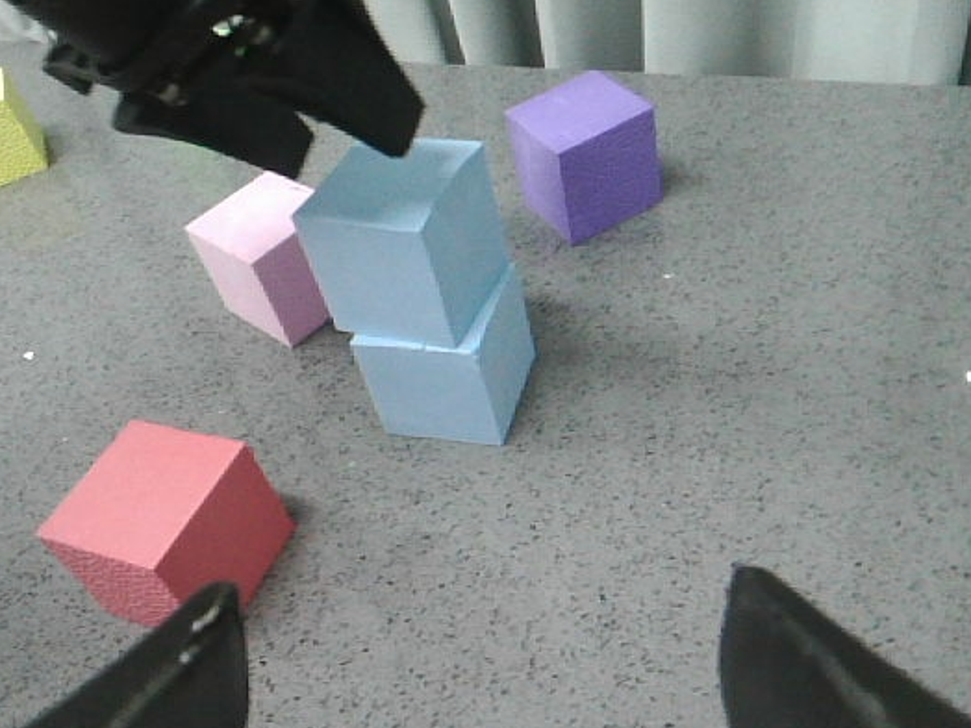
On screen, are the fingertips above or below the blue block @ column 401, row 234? In the photo, the fingertips are below the blue block @ column 401, row 234.
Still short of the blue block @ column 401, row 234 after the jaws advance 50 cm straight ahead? no
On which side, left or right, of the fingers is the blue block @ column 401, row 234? Left, as far as I can tell.
